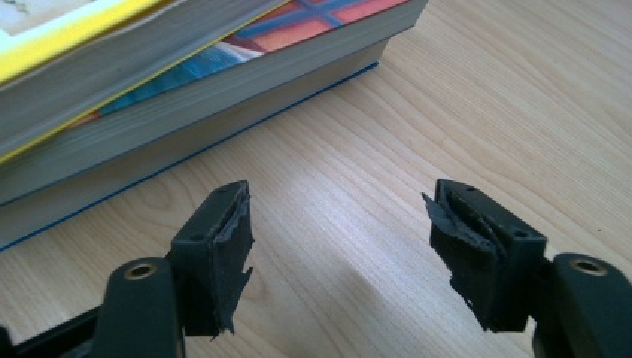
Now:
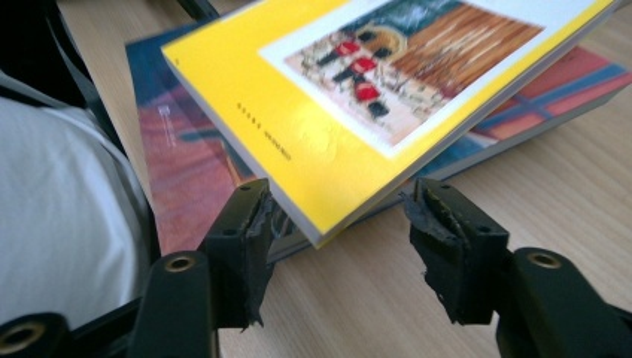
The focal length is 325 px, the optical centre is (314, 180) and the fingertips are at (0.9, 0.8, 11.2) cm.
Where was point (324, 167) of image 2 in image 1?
out of view
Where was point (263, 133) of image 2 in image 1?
out of view
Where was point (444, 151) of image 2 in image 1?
[175, 67]
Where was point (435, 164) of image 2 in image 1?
[156, 86]
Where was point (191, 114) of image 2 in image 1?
out of view
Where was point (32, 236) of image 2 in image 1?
out of view
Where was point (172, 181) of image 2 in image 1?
out of view
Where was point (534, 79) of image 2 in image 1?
out of view
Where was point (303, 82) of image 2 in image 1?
out of view
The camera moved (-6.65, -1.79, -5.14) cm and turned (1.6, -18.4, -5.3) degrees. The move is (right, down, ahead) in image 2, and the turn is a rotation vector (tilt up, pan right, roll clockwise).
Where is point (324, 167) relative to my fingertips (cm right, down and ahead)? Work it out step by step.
In image 1: out of view, so can't triangulate
Estimated depth ~ 13.2 cm
Right of the camera = (x - centre x) * depth / focal length = (324 - 314) * 13.2 / 325 = 0.4 cm
Down from the camera = (y - centre y) * depth / focal length = (167 - 180) * 13.2 / 325 = -0.5 cm
From the fingertips = (right, down, depth) - fingertips = (0.4, -0.5, 13.2) - (0.9, 0.8, 11.2) = (-0.5, -1.3, 2.0) cm
Between the fingers? no
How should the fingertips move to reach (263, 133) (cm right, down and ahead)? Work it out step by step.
In image 1: out of view, so can't triangulate
Estimated depth ~ 14.4 cm
Right of the camera = (x - centre x) * depth / focal length = (263 - 314) * 14.4 / 325 = -2.3 cm
Down from the camera = (y - centre y) * depth / focal length = (133 - 180) * 14.4 / 325 = -2.1 cm
From the fingertips = (right, down, depth) - fingertips = (-2.3, -2.1, 14.4) - (0.9, 0.8, 11.2) = (-3.2, -2.9, 3.2) cm
Between the fingers? no
